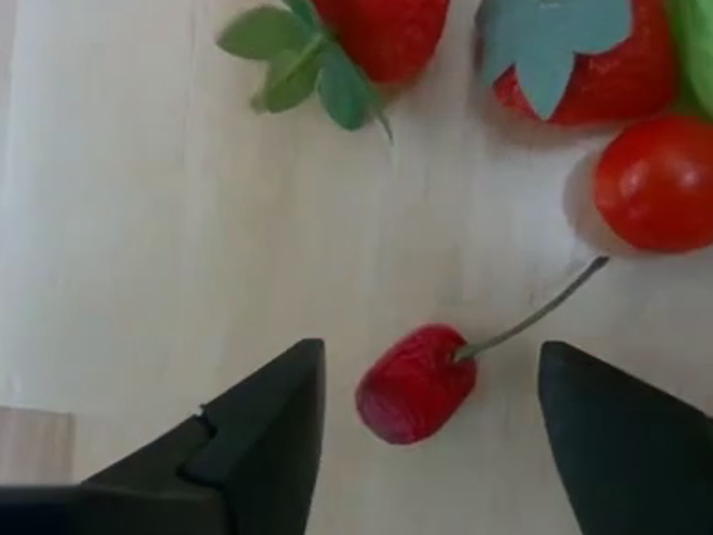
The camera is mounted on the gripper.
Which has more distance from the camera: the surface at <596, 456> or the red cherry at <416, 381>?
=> the red cherry at <416, 381>
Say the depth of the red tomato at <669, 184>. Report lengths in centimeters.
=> 10.0 cm
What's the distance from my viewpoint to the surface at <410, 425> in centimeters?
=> 11.1 cm
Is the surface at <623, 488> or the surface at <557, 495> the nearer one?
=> the surface at <623, 488>
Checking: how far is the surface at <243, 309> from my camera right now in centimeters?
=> 13.1 cm
